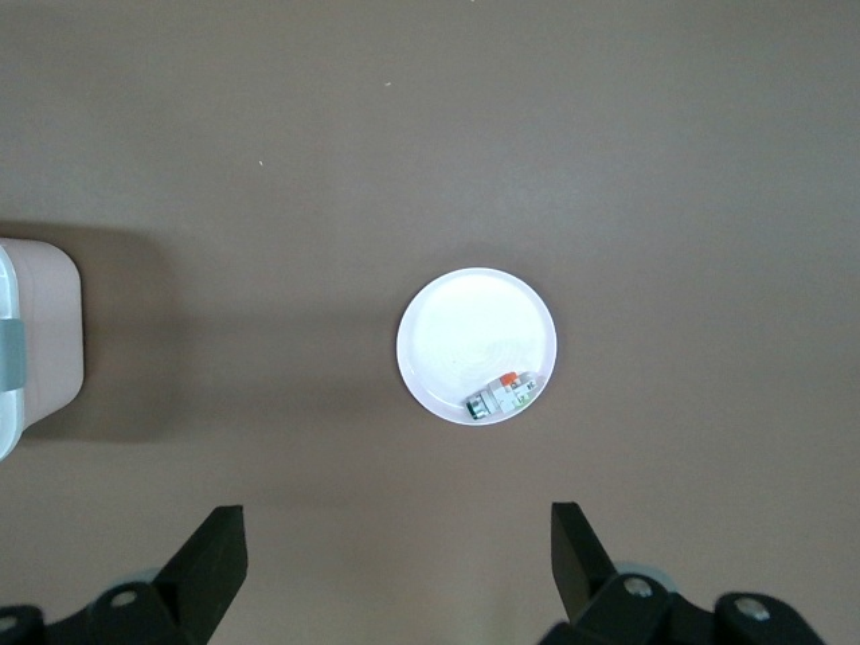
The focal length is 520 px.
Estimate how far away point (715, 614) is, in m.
0.100
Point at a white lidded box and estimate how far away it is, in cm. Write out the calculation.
Pixel: (35, 337)
Endpoints: (42, 242), (42, 418)
Size in the image = 418 − 242 = 176 px
True size ≈ 18.7 cm
Distance from the camera = focal length × true size / size in the image = 520 × 18.7 / 176 = 55.2 cm
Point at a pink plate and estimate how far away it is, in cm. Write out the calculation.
Pixel: (464, 337)
Endpoints: (397, 346), (556, 346)
Size in the image = 556 − 397 = 159 px
True size ≈ 18.6 cm
Distance from the camera = focal length × true size / size in the image = 520 × 18.6 / 159 = 60.8 cm
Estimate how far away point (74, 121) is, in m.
0.579
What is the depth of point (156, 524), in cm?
65.0
